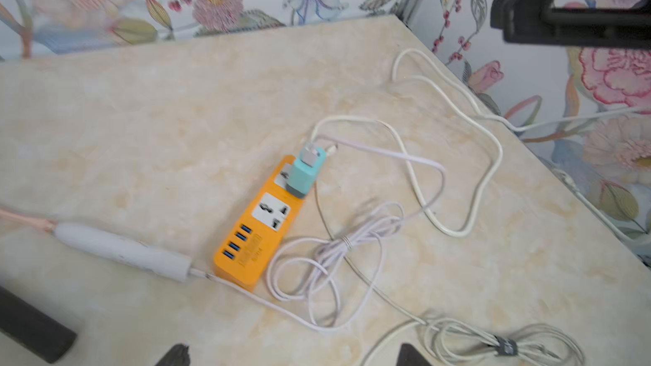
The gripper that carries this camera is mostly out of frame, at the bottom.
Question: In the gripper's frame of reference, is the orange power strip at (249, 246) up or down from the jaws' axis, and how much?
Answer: The TCP, moving up or down in the gripper's own frame to center on the orange power strip at (249, 246), needs to go 7.8 cm down.

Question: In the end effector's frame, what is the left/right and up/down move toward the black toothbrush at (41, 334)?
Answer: The sideways and vertical offset from the gripper's axis to the black toothbrush at (41, 334) is 20.5 cm to the left and 10.4 cm down.

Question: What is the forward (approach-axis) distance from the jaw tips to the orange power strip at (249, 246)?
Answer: In the gripper's forward direction, the gap from the tips to the orange power strip measures 17.4 cm.

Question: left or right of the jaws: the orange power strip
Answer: The orange power strip is positioned to the gripper's left.

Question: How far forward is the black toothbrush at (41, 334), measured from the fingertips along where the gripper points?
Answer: The fingertips would draw level with the black toothbrush after a forward move of 9.5 cm.

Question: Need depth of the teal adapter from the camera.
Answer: The range from the camera to the teal adapter is 29.0 cm.

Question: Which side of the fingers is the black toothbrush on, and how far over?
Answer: The sideways correction needed to align the end effector with the black toothbrush is 20.5 cm to the left.

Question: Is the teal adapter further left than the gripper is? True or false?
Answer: False.

